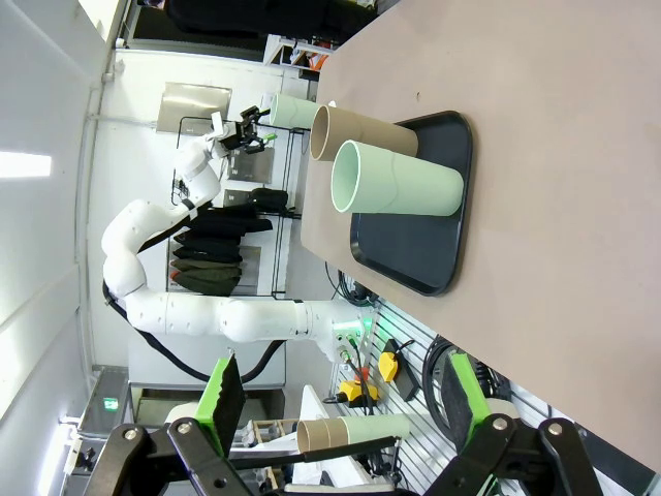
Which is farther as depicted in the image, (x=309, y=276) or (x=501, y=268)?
(x=309, y=276)

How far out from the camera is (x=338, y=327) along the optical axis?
3.263 ft

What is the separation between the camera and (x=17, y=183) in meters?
1.932

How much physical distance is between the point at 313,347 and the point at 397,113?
311.8cm

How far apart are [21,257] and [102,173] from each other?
5.744 ft

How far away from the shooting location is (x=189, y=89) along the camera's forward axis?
3724 millimetres

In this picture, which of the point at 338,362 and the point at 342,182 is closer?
the point at 342,182

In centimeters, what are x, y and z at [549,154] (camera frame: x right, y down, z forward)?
(22.5, -10.8, 34.0)

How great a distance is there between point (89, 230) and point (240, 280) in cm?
186.8

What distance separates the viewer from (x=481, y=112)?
0.440 m

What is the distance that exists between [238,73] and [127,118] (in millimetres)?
1362

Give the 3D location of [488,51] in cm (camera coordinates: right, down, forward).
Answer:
(20.3, -27.4, 41.9)

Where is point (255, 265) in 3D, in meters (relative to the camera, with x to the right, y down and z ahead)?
(-0.928, 0.089, 4.287)

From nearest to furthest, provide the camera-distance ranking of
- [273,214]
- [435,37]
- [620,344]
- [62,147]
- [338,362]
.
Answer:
[620,344]
[435,37]
[338,362]
[62,147]
[273,214]

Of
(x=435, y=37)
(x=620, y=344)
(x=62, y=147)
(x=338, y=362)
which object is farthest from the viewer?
(x=62, y=147)

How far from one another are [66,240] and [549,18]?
4.012 m

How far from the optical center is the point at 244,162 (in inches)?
159.86

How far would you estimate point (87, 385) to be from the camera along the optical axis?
140.62 inches

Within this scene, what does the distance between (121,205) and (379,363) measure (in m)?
3.846

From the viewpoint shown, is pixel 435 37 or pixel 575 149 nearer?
pixel 575 149

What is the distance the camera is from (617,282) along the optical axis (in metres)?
0.266

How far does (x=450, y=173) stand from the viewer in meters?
0.468

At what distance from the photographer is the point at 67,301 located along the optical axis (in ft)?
10.134
